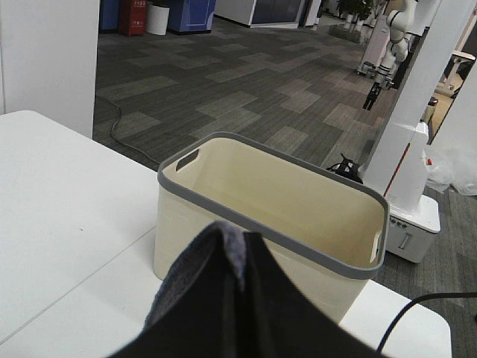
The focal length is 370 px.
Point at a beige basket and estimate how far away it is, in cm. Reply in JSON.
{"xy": [322, 223], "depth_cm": 72.2}
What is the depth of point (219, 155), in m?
0.760
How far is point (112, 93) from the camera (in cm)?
321.1
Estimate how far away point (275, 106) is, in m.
3.833
